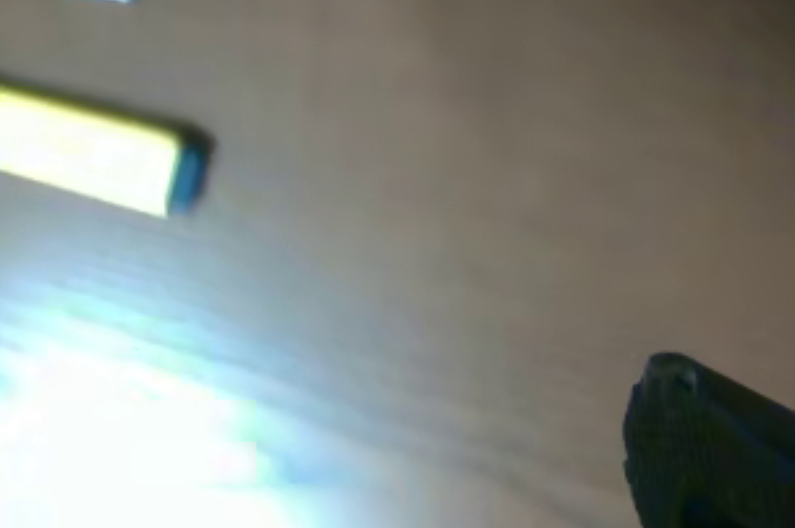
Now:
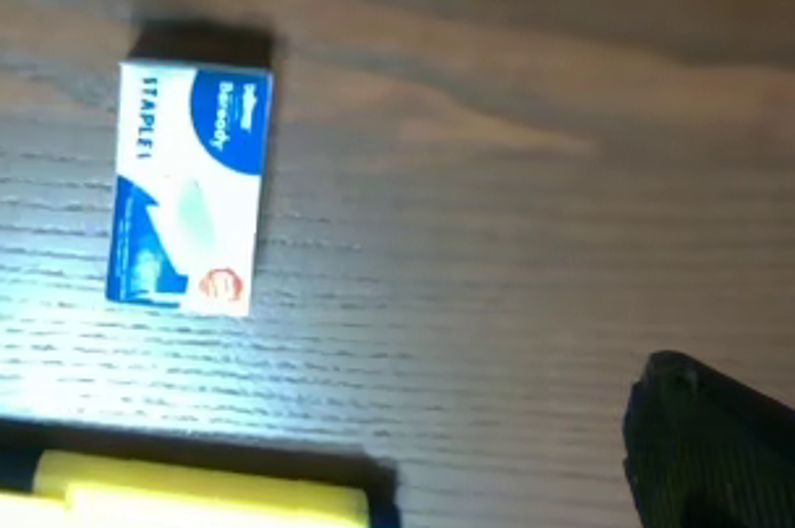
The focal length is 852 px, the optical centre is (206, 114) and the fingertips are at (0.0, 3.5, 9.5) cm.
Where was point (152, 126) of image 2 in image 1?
out of view
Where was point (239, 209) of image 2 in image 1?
out of view
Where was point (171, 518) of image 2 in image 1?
[52, 126]
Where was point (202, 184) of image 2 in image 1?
out of view
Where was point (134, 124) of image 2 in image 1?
out of view
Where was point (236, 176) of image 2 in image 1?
out of view
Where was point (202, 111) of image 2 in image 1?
out of view
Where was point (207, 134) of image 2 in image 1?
out of view
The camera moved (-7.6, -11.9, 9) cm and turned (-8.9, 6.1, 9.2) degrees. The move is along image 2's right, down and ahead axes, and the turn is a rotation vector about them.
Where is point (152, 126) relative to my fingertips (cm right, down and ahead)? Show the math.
Same point in image 1: out of view, so can't triangulate
Depth by eye: about 17.3 cm
Right of the camera = (x - centre x) * depth / focal length = (152 - 206) * 17.3 / 852 = -1.1 cm
Down from the camera = (y - centre y) * depth / focal length = (126 - 114) * 17.3 / 852 = 0.2 cm
Offset = (right, down, depth) - fingertips = (-1.1, 0.2, 17.3) - (0.0, 3.5, 9.5) = (-1.1, -3.3, 7.8) cm
Between the fingers? no
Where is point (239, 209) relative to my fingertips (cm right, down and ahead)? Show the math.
Same point in image 1: out of view, so can't triangulate
Depth by eye: about 17.5 cm
Right of the camera = (x - centre x) * depth / focal length = (239 - 206) * 17.5 / 852 = 0.7 cm
Down from the camera = (y - centre y) * depth / focal length = (209 - 114) * 17.5 / 852 = 2.0 cm
Offset = (right, down, depth) - fingertips = (0.7, 2.0, 17.5) - (0.0, 3.5, 9.5) = (0.7, -1.5, 8.0) cm
Between the fingers? no
